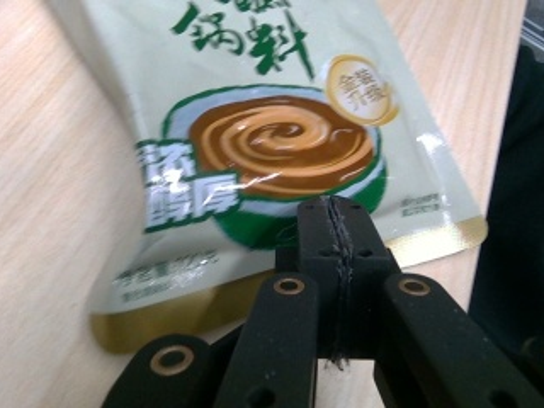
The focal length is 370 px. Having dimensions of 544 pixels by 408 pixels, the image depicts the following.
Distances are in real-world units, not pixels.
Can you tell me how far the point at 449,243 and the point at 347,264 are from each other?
66 mm

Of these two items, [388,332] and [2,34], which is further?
[2,34]

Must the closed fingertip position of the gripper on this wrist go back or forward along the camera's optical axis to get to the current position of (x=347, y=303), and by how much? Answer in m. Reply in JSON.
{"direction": "back", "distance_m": 0.039}

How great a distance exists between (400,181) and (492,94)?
72 millimetres

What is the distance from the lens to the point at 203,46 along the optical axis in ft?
0.38

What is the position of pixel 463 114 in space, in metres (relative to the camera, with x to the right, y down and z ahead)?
(0.077, -0.036, 0.144)

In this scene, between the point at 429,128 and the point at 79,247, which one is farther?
the point at 429,128

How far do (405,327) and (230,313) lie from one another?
0.05 metres

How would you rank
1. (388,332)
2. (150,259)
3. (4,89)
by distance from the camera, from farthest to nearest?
(4,89), (150,259), (388,332)

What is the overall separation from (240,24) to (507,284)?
17.5 cm

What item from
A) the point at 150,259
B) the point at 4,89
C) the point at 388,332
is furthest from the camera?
the point at 4,89

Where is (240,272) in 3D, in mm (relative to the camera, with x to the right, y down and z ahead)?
(-8, 18, 98)

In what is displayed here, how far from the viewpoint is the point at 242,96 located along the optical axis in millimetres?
111

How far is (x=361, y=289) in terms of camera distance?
0.07 metres

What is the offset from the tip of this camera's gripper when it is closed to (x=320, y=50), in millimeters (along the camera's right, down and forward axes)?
(0, -62, 17)

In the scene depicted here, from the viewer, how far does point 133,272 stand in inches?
3.53

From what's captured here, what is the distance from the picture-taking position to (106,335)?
0.09 meters

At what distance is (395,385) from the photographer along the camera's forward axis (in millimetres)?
66

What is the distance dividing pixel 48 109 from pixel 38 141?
0.01 m

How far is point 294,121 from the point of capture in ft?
0.36

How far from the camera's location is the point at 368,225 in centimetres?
8.3

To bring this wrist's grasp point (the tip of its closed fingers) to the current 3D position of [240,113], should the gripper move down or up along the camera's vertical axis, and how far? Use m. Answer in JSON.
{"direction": "up", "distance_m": 0.034}

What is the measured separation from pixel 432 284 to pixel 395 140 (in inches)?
2.66

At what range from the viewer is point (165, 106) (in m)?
0.10

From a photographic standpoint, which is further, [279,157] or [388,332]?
[279,157]

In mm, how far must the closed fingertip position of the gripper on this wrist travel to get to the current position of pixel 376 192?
19

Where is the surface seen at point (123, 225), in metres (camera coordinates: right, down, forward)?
(-0.043, 0.006, 0.110)
